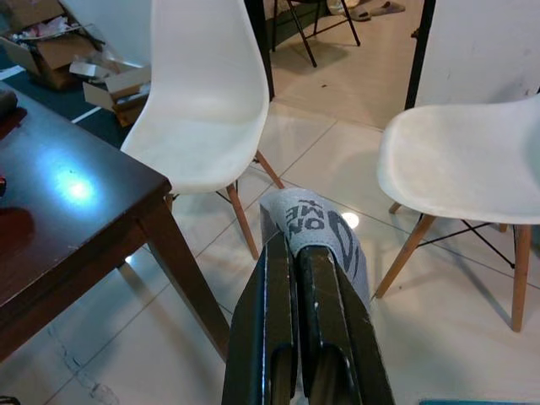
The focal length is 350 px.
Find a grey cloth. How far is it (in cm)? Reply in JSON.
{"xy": [299, 213], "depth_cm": 10.3}
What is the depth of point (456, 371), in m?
0.84
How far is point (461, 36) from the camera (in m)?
1.03
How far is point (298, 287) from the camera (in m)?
0.08
